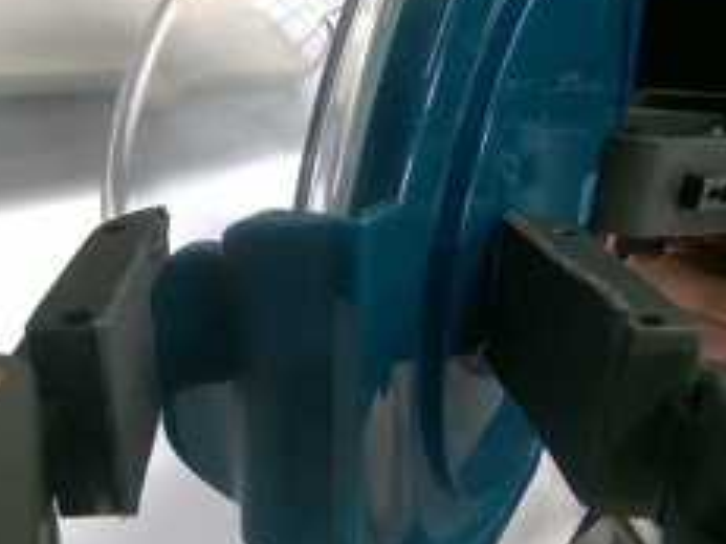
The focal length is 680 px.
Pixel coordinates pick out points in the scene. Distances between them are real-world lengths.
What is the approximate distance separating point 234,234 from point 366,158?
0.065 feet

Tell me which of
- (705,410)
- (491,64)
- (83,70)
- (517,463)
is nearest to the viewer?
(705,410)

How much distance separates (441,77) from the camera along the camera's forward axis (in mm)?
90

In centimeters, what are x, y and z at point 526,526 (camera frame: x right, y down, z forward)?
(8.1, 12.8, 35.0)

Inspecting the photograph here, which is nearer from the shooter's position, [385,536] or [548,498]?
[385,536]

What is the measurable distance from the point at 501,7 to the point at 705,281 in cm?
18.3

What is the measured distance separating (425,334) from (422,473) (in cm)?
2.4

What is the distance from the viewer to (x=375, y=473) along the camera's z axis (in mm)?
94

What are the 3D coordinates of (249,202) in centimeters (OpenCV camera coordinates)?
(-1.8, -1.1, 10.6)

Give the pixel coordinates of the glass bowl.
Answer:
(253, 64)

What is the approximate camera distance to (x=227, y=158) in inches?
4.40

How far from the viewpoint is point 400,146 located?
0.089m

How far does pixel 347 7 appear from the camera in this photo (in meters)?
0.092

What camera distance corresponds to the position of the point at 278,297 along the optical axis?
3.43 inches

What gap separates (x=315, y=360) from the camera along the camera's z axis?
8.8 centimetres

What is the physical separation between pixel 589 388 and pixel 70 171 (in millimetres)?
227

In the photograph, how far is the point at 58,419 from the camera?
74 millimetres

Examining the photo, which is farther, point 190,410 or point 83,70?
point 83,70
